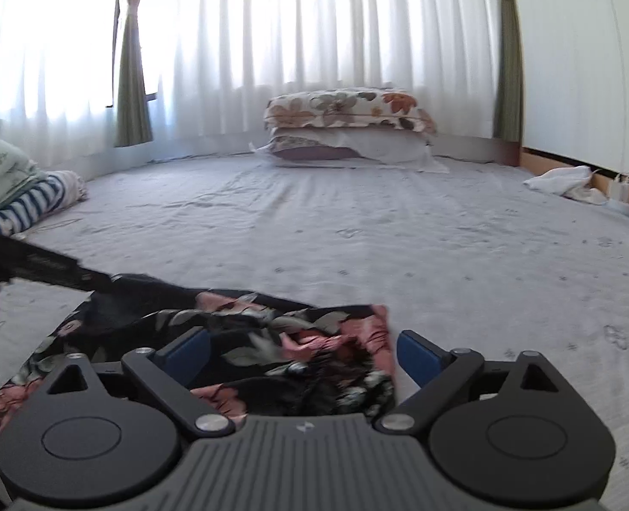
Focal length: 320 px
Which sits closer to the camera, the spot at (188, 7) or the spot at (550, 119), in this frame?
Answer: spot at (550, 119)
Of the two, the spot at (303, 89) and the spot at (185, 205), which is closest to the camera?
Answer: spot at (185, 205)
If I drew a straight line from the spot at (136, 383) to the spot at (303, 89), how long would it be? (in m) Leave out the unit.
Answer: 1.77
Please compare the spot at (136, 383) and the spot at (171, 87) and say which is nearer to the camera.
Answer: spot at (136, 383)
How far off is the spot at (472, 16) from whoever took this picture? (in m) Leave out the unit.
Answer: 1.30
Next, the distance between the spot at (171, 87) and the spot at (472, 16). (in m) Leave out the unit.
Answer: 1.84
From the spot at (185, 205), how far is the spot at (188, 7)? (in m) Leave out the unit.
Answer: 1.58
